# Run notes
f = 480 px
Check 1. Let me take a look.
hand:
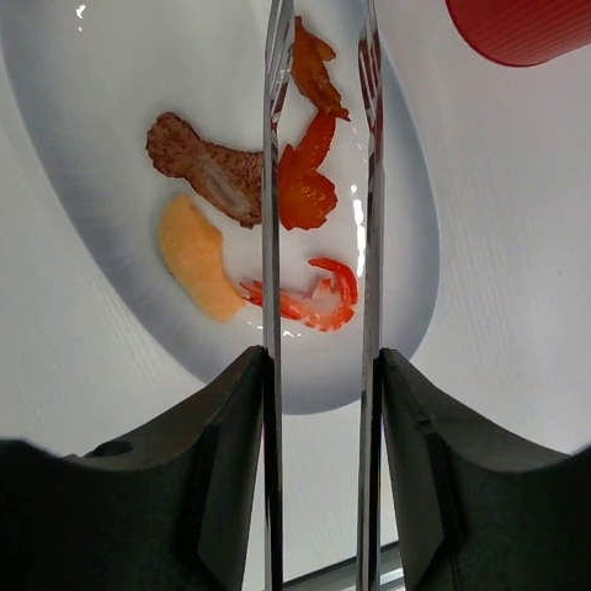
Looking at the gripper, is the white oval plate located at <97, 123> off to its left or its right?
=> left
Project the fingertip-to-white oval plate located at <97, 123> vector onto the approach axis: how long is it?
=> 0.162 m
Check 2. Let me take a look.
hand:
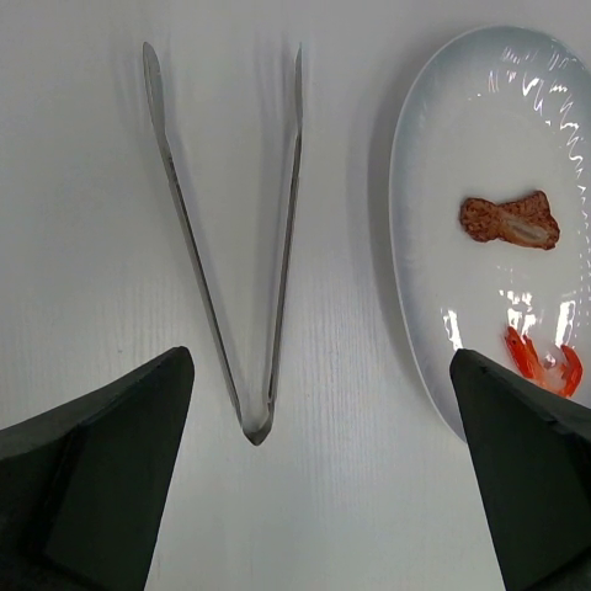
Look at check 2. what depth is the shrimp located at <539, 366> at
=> 0.373 m
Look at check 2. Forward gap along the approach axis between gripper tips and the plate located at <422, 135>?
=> 0.230 m
